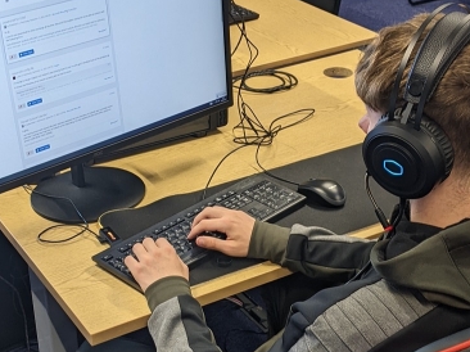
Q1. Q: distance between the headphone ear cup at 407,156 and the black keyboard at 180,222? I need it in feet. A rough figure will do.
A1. 2 ft

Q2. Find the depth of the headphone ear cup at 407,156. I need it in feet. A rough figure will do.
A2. 6 ft

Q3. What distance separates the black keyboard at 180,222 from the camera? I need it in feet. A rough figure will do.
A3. 7 ft

